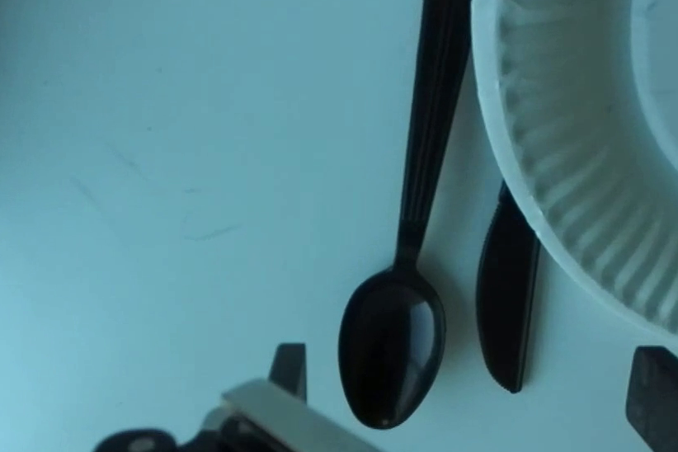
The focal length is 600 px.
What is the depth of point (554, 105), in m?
0.165
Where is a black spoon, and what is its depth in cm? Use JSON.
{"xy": [392, 348], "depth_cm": 20.7}
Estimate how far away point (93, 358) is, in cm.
23.7
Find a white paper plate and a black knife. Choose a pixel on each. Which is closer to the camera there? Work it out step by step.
White paper plate: at (567, 179), depth ≈ 17.4 cm
Black knife: at (507, 303), depth ≈ 20.5 cm
Compare the depths: 17.4 < 20.5
Answer: white paper plate
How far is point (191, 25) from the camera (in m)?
0.178
